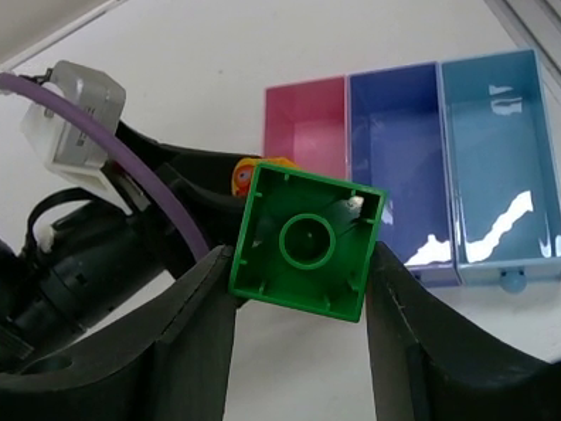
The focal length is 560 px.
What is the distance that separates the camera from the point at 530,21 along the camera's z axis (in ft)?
1.642

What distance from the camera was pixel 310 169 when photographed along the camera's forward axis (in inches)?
20.31

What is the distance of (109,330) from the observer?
0.093 m

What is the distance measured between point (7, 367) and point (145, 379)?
244 mm

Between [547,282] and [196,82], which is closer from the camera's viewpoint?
[547,282]

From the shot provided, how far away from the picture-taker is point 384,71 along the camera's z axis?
441 millimetres

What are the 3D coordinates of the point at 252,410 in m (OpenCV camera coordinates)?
(-0.022, 0.165, 0.473)

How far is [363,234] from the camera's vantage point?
13.7 centimetres

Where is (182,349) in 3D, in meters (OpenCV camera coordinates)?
(-0.015, 0.021, 0.089)

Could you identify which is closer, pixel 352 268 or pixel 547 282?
pixel 352 268

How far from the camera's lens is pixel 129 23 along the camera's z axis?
669 mm

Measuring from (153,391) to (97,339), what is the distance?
21mm

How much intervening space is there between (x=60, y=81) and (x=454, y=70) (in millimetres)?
299

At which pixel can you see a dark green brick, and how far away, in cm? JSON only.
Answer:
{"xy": [306, 243], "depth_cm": 13.7}

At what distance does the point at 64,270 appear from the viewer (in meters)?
0.296

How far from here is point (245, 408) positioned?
1.561ft

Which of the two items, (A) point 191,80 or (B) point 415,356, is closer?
(B) point 415,356

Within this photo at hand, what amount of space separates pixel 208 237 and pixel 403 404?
0.218 m
